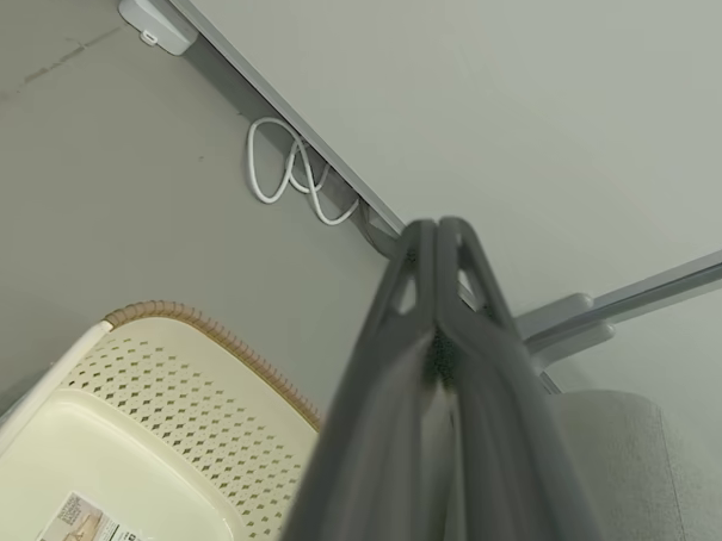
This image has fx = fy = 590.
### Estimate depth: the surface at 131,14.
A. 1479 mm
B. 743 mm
B. 743 mm

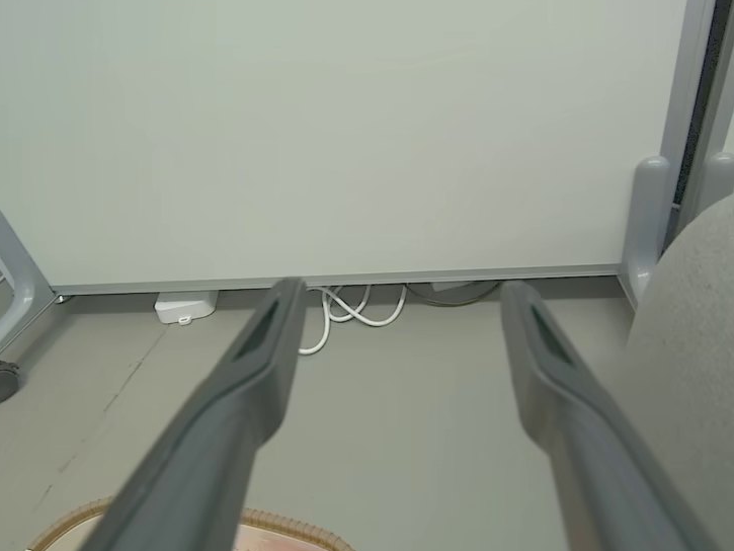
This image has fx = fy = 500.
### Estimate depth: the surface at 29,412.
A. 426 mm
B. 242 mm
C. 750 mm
C. 750 mm

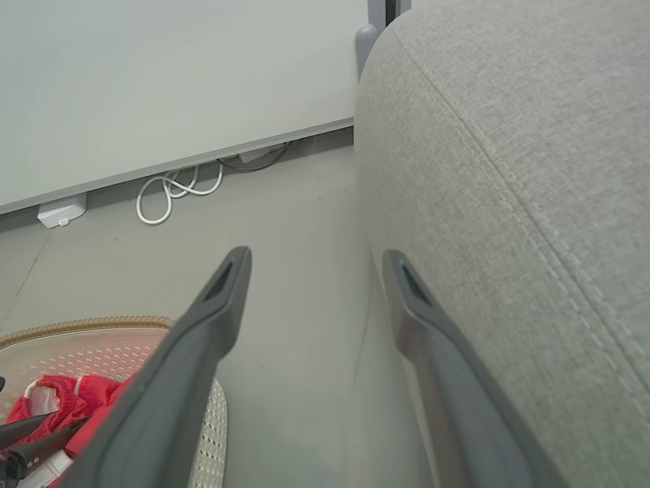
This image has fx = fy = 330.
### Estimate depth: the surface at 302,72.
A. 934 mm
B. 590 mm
B. 590 mm

